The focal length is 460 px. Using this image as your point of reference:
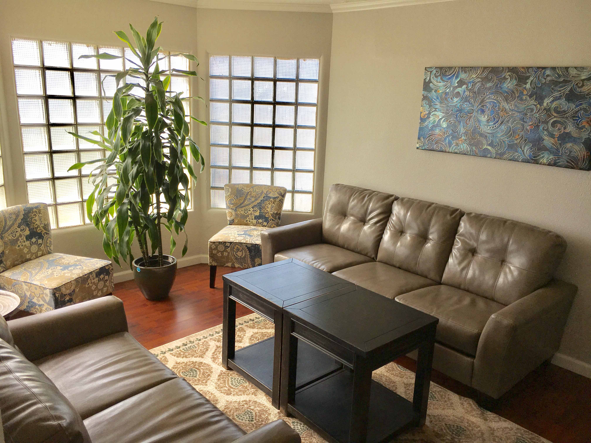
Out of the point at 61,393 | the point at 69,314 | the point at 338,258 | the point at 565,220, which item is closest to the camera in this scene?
the point at 61,393

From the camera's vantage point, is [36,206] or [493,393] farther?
[36,206]

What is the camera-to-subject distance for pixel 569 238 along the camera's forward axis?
2.89 meters

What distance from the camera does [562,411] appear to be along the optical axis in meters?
2.55

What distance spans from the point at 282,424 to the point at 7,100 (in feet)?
10.2

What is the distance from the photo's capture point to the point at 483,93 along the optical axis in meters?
3.16

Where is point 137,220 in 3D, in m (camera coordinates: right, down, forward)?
(-1.18, -0.01, 3.42)

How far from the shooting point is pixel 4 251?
3127 mm

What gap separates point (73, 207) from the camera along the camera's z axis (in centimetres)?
377

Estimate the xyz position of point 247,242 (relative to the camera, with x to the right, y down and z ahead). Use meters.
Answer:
(-0.40, 0.18, 3.85)

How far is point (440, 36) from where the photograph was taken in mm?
3379

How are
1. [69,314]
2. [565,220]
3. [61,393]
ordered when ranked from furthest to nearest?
[565,220] → [69,314] → [61,393]

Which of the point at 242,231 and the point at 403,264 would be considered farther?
the point at 242,231

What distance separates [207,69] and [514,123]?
8.78 feet

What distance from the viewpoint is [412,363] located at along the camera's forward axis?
2984 millimetres

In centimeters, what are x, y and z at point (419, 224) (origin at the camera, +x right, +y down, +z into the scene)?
(91, 3, 337)

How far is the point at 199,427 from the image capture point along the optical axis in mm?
1645

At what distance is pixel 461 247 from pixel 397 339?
1277mm

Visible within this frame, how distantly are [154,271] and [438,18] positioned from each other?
286 cm

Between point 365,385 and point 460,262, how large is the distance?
1.43m

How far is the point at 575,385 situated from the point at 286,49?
339cm

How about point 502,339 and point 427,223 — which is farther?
point 427,223

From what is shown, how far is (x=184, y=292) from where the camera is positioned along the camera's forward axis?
3.88 meters
